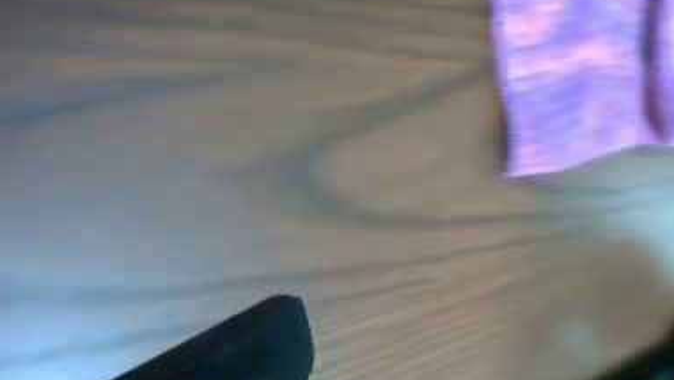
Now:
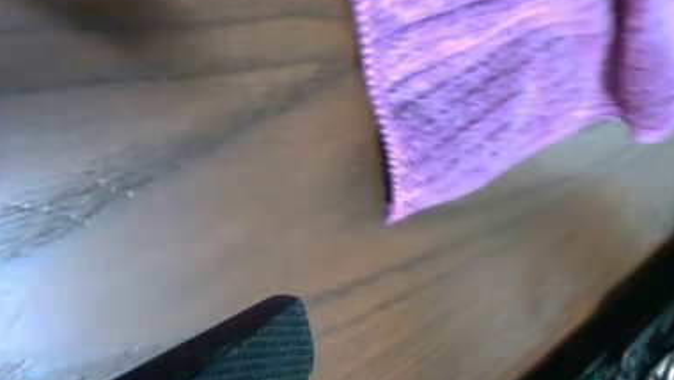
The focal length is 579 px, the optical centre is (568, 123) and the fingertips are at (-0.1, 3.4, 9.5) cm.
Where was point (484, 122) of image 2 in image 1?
[564, 117]
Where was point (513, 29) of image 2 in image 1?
[578, 63]
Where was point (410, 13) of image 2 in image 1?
[520, 41]
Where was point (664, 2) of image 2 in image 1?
out of view
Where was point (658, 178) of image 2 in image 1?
out of view
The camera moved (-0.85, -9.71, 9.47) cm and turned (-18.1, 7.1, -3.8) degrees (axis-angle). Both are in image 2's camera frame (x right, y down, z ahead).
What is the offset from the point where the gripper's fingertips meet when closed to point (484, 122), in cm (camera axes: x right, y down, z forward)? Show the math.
Same point in image 1: (564, 117)
Lens distortion: small
Without the rotation = (564, 117) rotated by (18.1, -7.1, 3.8) degrees = (496, -77)
Shift in y = -77 - 122 = -199 px
Pixels from centre = -77 - 123 = -200 px
Depth = (focal length * move down - pixels from centre * move ahead) / shift = (579 * (-9.71) - (-200) * 9.47) / (-199) = (-5622.09 - (-1894)) / (-199) = -3728.09 / (-199) = 18.7 cm
Right of the camera = (x - centre x) * depth / focal length = (484 - 568) * 18.7 / 579 = -2.7 cm
Down from the camera = (y - centre y) * depth / focal length = (122 - 123) * 18.7 / 579 = 0.0 cm
From the fingertips = (right, down, depth) - fingertips = (-2.7, 0.0, 18.7) - (-0.1, 3.4, 9.5) = (-2.6, -3.4, 9.2) cm
Would closing now pinch that exact spot? no
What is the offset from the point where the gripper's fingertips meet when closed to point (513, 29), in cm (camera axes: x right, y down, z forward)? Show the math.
Same point in image 1: (578, 63)
Lens distortion: small
Without the rotation = (578, 63) rotated by (18.1, -7.1, 3.8) degrees = (514, -138)
Shift in y = -138 - 29 = -167 px
Pixels from centre = -138 - 123 = -261 px
Depth = (focal length * move down - pixels from centre * move ahead) / shift = (579 * (-9.71) - (-261) * 9.47) / (-167) = (-5622.09 - (-2471.67)) / (-167) = -3150.42 / (-167) = 18.9 cm
Right of the camera = (x - centre x) * depth / focal length = (513 - 568) * 18.9 / 579 = -1.8 cm
Down from the camera = (y - centre y) * depth / focal length = (29 - 123) * 18.9 / 579 = -3.1 cm
From the fingertips = (right, down, depth) - fingertips = (-1.8, -3.1, 18.9) - (-0.1, 3.4, 9.5) = (-1.7, -6.5, 9.4) cm
Would closing now pinch that exact spot? no
